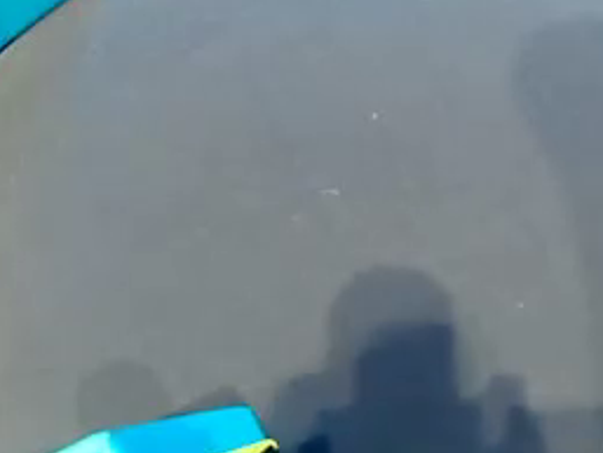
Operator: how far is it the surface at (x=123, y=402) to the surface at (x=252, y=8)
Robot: 29.2 cm.
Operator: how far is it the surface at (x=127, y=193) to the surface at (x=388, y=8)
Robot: 22.5 cm.
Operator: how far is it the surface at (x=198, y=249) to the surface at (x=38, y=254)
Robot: 14.5 cm.
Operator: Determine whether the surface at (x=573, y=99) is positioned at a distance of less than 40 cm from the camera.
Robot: Yes.
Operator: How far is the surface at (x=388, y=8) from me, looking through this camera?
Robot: 33.4 cm.
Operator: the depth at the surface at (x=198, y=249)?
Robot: 31.4 cm.
